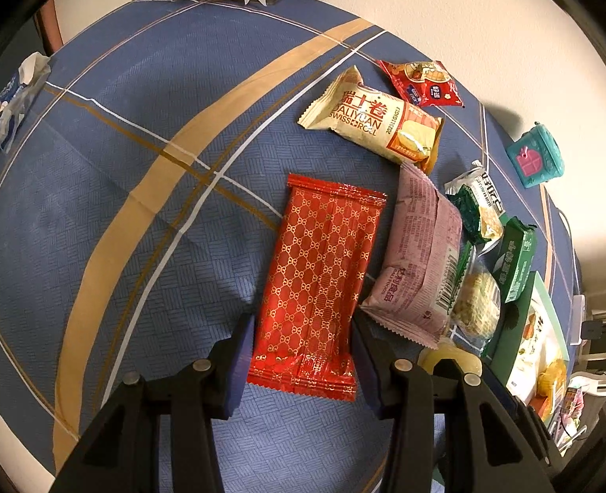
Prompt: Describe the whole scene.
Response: Several wrapped snacks lie on a blue cloth with tan and white stripes, including a long red packet, a pink one and a cream one. Two dark gripper fingers reach in from the bottom, on either side of the red packet's lower end. More small packets and a green-edged container sit towards the right.

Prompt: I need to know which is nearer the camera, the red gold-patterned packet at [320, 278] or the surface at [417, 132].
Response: red gold-patterned packet at [320, 278]

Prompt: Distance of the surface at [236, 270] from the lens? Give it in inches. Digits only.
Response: 5.0

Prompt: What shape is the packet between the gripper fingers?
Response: It is a long, flat rectangle.

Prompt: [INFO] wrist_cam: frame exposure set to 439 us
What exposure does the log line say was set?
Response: The exposure was set to 439 us.

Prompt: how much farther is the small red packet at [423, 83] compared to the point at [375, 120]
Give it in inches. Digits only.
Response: 1.5

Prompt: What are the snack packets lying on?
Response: A blue patterned cloth with tan and white stripes.

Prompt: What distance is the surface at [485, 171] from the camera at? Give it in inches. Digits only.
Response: 6.9

